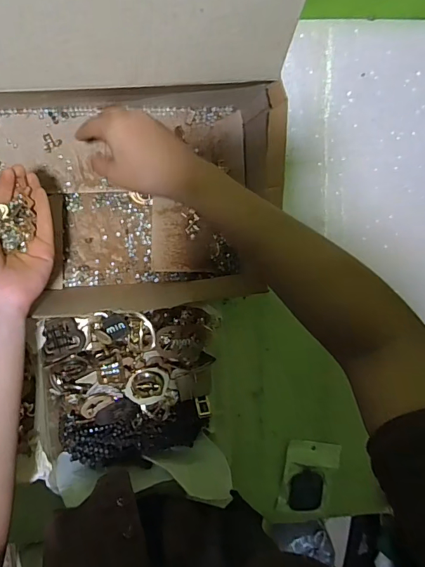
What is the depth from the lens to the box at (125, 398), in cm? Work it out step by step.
Edges: (37, 361), (214, 361)
Real size across the line of sight ≈ 19.6 cm
Size in pixels = 214 − 37 = 177 px
Focal length ≈ 430 px
Depth = focal length × real size / size in pixels = 430 × 19.6 / 177 = 47.6 cm
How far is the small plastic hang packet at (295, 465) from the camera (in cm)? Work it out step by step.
Edges: (302, 440), (289, 510)
Real size across the line of sight ≈ 9.1 cm
Size in pixels = √((302 − 289)² + (510 − 440)²) = 71 px
Depth = focal length × real size / size in pixels = 430 × 9.1 / 71 = 55.1 cm
